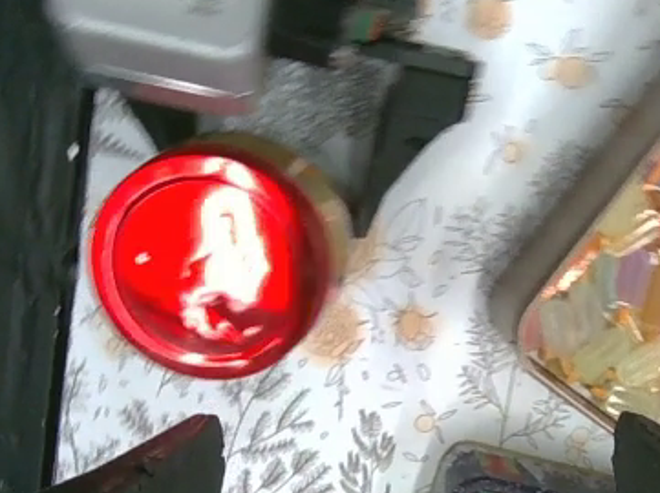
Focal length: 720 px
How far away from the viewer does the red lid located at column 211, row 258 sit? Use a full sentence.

The estimated depth of the red lid located at column 211, row 258 from the camera is 18.8 cm.

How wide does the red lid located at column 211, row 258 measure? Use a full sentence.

The red lid located at column 211, row 258 has a width of 6.1 cm.

